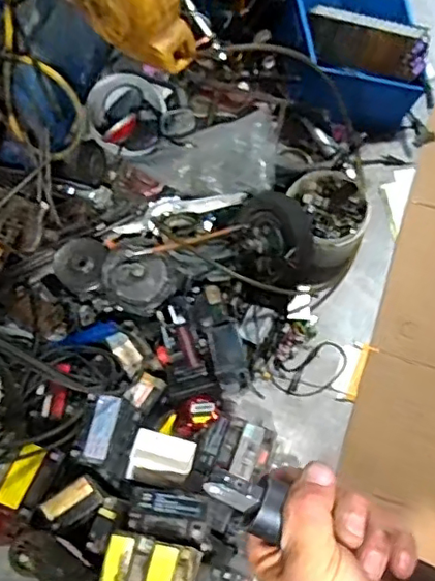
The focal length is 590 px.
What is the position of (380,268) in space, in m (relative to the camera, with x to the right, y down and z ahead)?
(0.428, -0.056, 1.546)

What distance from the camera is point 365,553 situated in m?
0.32

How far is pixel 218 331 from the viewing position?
1400mm

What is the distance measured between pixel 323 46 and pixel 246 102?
25.8 centimetres

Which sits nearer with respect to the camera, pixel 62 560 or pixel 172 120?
pixel 62 560

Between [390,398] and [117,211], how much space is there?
86.4 cm

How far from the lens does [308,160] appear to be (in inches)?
66.63

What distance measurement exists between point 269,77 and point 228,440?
1.00m

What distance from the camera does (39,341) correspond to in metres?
1.51

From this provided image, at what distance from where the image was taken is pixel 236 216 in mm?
1541

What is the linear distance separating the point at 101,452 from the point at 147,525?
19.8 cm

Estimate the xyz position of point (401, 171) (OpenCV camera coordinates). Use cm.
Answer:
(50.9, -32.2, 166.3)

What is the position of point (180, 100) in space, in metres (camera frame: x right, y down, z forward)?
(-0.091, -0.491, 1.697)

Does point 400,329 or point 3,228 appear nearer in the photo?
point 3,228

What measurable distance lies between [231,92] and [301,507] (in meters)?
1.56

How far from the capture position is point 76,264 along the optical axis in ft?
5.10

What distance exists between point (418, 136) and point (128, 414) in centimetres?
112.1

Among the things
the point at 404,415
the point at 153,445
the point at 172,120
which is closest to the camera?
the point at 153,445

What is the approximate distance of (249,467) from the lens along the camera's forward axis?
1226 millimetres

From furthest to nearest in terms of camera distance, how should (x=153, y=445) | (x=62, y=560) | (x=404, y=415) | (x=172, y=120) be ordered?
(x=172, y=120), (x=404, y=415), (x=153, y=445), (x=62, y=560)

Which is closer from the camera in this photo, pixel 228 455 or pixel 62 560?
pixel 62 560

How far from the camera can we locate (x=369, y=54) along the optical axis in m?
1.64

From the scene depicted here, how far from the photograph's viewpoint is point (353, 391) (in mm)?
1408
